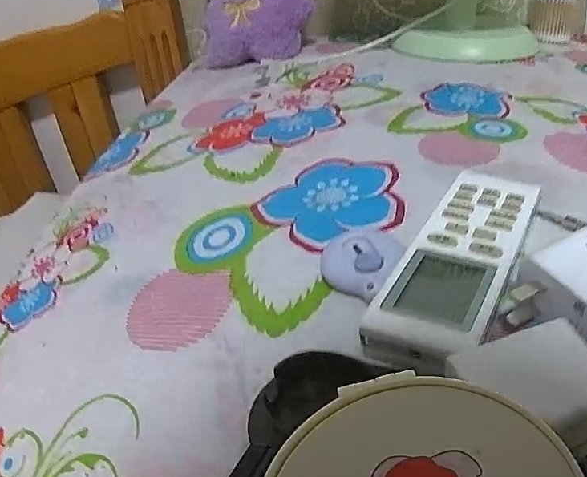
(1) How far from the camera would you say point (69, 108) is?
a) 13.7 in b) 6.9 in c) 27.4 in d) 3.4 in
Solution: c)
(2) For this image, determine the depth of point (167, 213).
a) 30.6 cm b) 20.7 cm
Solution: a)
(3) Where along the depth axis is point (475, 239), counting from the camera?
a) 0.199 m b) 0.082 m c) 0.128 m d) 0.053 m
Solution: a)
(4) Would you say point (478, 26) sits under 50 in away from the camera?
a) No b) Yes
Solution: b)
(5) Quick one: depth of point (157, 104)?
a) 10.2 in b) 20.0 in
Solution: b)
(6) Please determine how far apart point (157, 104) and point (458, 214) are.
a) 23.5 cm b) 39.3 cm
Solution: b)
